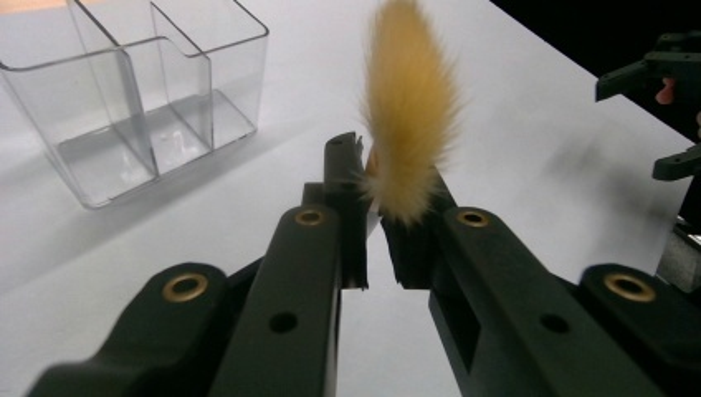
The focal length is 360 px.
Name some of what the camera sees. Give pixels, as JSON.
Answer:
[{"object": "makeup brush", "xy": [410, 124]}]

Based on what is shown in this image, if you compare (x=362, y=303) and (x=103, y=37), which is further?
(x=362, y=303)

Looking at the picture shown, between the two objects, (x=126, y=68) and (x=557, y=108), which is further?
(x=557, y=108)

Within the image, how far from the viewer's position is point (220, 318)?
6.1 cm

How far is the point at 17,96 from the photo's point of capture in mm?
144

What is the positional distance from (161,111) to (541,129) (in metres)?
0.377

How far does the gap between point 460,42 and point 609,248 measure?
11.66 inches

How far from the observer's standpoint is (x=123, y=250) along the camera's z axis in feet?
0.678

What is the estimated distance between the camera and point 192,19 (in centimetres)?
23.4

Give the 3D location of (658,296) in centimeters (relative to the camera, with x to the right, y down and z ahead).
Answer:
(5.2, 1.7, 6.1)

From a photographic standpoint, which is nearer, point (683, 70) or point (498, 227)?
point (498, 227)

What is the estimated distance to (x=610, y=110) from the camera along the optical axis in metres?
0.474

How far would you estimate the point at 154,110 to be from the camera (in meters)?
0.195

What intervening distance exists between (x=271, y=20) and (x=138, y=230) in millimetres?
264

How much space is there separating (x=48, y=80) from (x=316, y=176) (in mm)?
166

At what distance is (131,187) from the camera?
229 millimetres

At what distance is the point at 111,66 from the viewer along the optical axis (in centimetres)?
15.9

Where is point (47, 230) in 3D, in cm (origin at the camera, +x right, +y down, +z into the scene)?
(-17.1, 1.8, 20.1)
